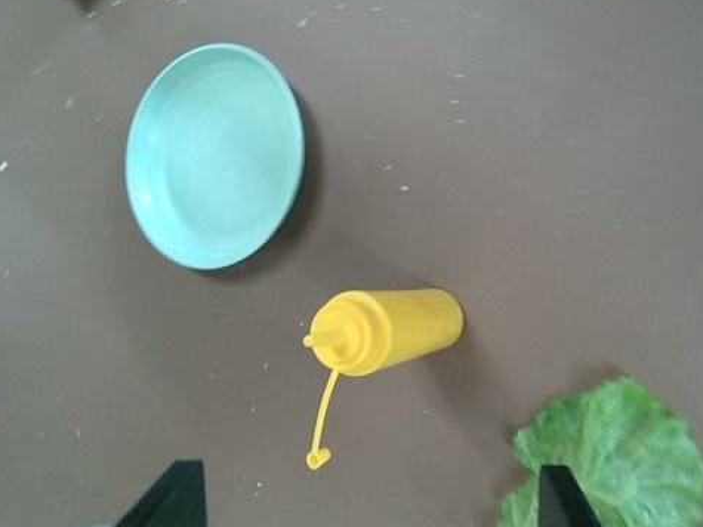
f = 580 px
From where the fingers are now, what move reaches the yellow squeeze bottle? Give all three directions. [millimetres] Reply in plain English. Head 13 millimetres left, 10 millimetres up and 143 millimetres forward.
From where the fingers are now, what move reaches the mint-green plate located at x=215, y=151? Give all three directions. [millimetres] Reply in plain English. Head 171 millimetres left, 125 millimetres up and 385 millimetres forward.
How long is a straight line from the fingertips to the green lettuce leaf located at x=634, y=458? [millimetres] Reply in plain English. About 269 millimetres from the green lettuce leaf located at x=634, y=458.
